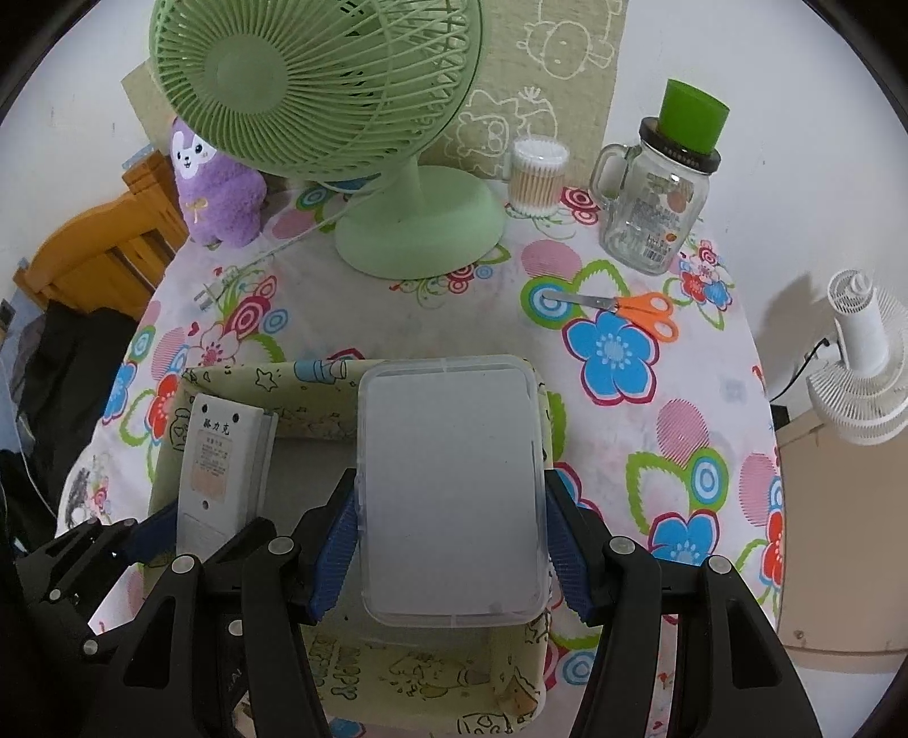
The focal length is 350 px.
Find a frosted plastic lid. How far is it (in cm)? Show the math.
Pixel: (449, 447)
Opposite edges: (356, 497), (544, 488)
Span in pixels = √((544 - 356)² + (497 - 488)²) = 188 px
Real span ≈ 5.6 cm
Distance = focal length × real span / span in pixels = 350 × 5.6 / 188 = 10.4 cm
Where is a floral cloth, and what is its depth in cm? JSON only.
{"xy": [663, 441], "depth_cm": 22.5}
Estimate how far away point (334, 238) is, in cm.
32.7
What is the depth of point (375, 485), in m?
0.10
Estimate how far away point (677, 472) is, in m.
0.21
